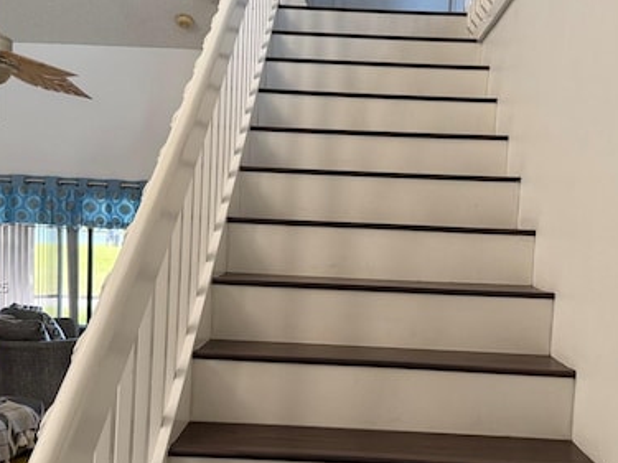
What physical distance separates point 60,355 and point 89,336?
4725 mm

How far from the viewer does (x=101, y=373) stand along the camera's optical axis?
3.26 ft

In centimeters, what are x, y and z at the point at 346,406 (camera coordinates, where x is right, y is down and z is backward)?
(9, 44, -177)

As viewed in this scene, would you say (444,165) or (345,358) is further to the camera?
(444,165)

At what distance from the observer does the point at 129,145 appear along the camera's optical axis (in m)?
6.99

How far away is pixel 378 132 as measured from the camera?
9.07 feet

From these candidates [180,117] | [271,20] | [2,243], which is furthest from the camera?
[2,243]

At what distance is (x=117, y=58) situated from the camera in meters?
7.07

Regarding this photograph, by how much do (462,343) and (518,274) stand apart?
1.26ft

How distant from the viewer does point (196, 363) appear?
1.75 m

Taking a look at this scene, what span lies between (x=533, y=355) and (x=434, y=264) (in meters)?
0.44

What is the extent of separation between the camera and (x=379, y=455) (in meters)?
1.54

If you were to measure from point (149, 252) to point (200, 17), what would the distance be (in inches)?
222

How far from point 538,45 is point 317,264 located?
3.27ft

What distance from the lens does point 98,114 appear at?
7023 mm

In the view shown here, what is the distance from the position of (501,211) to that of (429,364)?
0.92 metres

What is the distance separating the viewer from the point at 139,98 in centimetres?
702

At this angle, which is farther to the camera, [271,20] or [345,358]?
[271,20]

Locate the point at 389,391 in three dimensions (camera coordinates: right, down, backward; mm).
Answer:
(201, 397, -1759)

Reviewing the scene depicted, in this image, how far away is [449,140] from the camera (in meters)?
2.74

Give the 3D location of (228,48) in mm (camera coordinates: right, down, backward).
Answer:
(-200, -451, -1836)

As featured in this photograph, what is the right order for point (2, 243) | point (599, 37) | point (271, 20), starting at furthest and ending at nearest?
point (2, 243) > point (271, 20) > point (599, 37)

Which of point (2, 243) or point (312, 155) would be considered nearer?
point (312, 155)
